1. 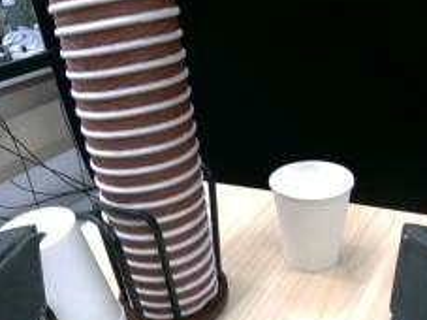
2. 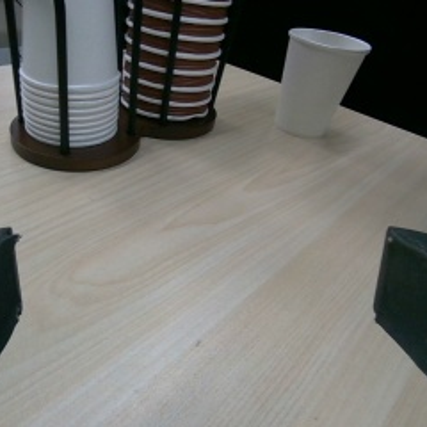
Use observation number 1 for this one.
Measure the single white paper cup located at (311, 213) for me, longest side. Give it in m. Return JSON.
{"estimate_m": 0.107}
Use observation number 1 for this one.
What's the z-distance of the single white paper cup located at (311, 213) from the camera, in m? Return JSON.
{"estimate_m": 0.359}
